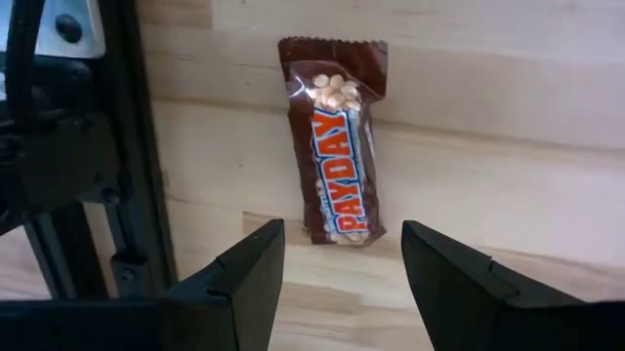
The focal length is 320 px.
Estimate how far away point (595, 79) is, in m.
0.121
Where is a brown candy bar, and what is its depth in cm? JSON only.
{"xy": [333, 68], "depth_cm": 11.7}
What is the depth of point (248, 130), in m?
0.151
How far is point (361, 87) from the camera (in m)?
0.118
